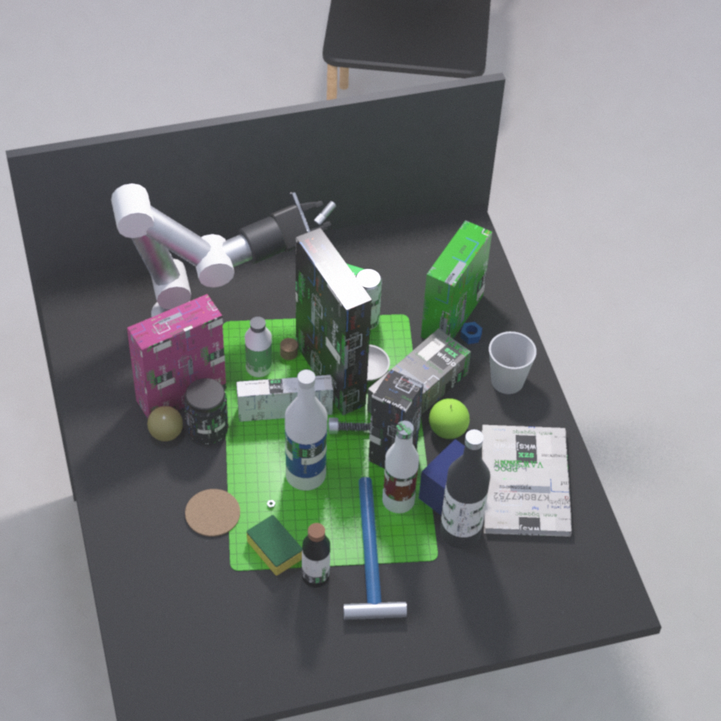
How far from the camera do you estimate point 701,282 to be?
177.65 inches

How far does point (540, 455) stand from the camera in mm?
3104

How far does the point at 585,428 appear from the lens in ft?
13.759

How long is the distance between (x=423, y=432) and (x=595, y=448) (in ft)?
3.659

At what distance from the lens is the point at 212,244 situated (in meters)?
3.071

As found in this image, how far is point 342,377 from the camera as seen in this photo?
308.0cm

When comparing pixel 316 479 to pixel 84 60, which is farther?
pixel 84 60

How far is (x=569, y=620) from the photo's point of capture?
2.908m

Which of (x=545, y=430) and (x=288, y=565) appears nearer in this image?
(x=288, y=565)

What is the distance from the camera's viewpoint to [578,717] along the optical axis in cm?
369.5

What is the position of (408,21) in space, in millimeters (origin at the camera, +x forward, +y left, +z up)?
(4452, -131, 926)

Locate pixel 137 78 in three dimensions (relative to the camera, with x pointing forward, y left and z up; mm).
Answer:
(4948, 677, 854)

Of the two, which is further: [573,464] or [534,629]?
[573,464]

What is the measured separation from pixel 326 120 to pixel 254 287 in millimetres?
388

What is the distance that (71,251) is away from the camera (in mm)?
3319

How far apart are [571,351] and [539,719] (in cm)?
107.7

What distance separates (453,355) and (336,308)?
0.325 m
